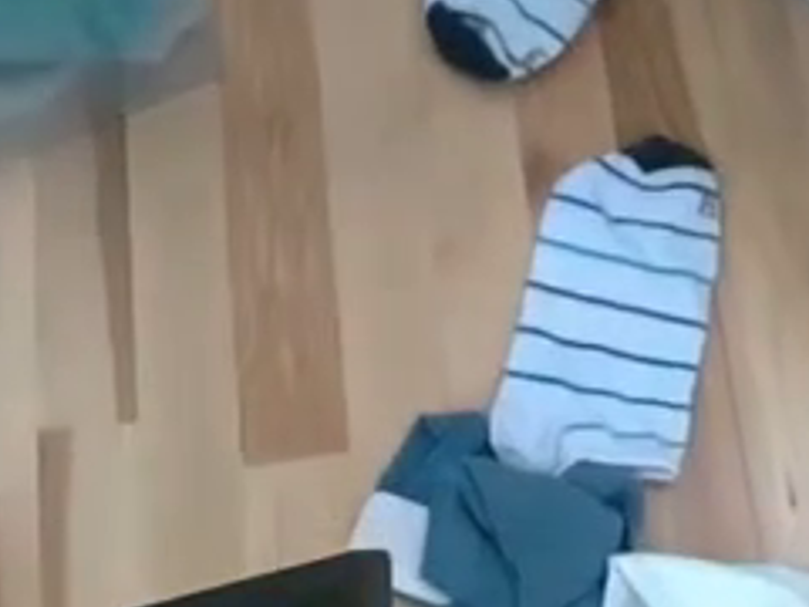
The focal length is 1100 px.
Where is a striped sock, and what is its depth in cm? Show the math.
Pixel: (591, 406)
Endpoints: (529, 292), (705, 322)
Apparent size = sqrt((705 - 529)^2 + (322 - 292)^2) = 179 px
True size ≈ 7.6 cm
Distance from the camera = focal length * true size / apparent size = 1100 * 7.6 / 179 = 46.7 cm
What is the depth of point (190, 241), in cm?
49.0
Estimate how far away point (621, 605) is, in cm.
42.9
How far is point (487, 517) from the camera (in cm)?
43.2
